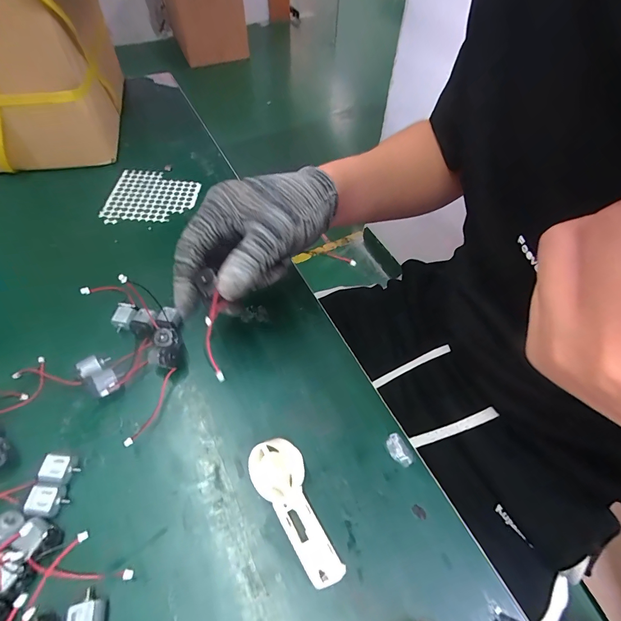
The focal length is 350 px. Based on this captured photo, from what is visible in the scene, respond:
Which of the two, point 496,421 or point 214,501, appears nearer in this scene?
point 214,501

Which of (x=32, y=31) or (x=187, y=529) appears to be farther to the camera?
(x=32, y=31)

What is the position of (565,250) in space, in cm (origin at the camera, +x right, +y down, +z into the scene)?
(10.6, -2.5, 14.5)

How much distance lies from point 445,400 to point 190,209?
0.373 meters

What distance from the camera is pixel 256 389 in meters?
0.307

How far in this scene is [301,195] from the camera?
26.8cm

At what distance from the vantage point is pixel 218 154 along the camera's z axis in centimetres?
48.9

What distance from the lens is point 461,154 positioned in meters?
0.355

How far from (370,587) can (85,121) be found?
1.993 ft

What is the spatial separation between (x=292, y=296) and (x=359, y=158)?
155 millimetres

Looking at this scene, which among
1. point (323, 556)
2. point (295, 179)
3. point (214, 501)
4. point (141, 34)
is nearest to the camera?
point (323, 556)

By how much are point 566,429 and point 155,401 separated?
0.379 meters

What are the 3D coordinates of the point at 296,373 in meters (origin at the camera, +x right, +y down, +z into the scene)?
(-0.013, 0.058, 0.318)

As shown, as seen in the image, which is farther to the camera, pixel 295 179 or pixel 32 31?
pixel 32 31

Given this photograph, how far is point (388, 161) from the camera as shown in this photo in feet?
1.197

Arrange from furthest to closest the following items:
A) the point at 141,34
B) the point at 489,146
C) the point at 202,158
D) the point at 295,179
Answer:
the point at 141,34 > the point at 202,158 > the point at 489,146 > the point at 295,179

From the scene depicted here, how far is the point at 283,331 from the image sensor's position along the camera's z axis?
1.123 feet

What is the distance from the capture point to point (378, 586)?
23.1 centimetres

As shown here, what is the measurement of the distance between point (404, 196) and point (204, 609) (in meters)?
0.387

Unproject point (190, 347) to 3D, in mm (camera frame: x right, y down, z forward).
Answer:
(-109, 34, 318)

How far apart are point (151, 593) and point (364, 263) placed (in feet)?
3.863

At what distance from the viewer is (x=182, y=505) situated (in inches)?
9.85

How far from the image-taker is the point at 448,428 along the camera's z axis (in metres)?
0.377
